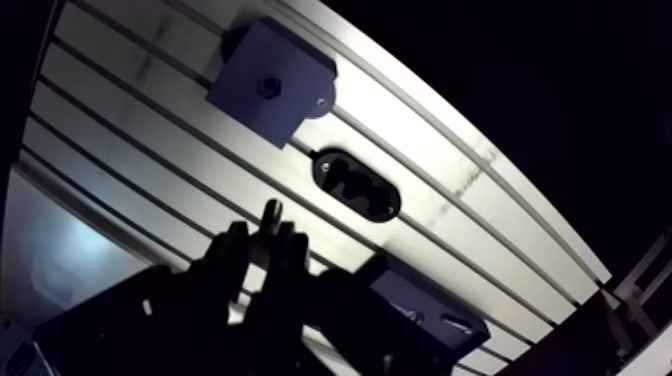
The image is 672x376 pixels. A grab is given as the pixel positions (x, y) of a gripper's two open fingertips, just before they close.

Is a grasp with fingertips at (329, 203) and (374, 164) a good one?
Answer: Yes

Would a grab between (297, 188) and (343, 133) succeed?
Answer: No

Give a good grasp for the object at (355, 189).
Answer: [[339, 208], [375, 168]]

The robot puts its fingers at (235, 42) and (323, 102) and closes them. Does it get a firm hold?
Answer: Yes

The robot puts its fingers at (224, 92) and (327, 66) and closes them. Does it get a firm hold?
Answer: No

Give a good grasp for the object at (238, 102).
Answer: [[230, 49], [318, 109]]

